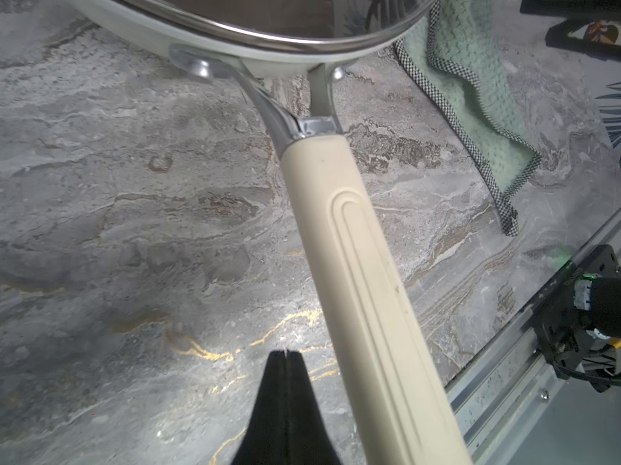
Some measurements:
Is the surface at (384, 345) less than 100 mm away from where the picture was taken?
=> Yes
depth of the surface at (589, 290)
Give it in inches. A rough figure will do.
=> Roughly 13 in from the viewpoint.
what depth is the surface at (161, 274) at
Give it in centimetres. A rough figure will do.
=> Approximately 16 cm.
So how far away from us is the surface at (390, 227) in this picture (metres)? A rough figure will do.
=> Around 0.24 m.
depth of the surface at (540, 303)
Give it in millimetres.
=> It's about 329 mm away.
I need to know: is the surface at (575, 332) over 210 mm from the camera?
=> Yes
